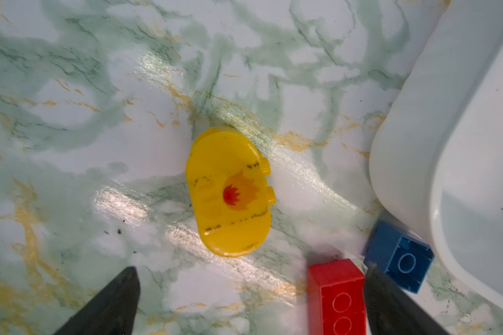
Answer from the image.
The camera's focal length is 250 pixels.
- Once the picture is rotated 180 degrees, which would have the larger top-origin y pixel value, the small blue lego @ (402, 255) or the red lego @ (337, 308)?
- the small blue lego
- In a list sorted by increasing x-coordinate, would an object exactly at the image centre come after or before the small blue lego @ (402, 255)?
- before
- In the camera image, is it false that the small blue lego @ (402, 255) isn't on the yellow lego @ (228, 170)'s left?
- no
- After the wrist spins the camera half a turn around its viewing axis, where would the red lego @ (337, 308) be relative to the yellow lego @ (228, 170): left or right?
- left
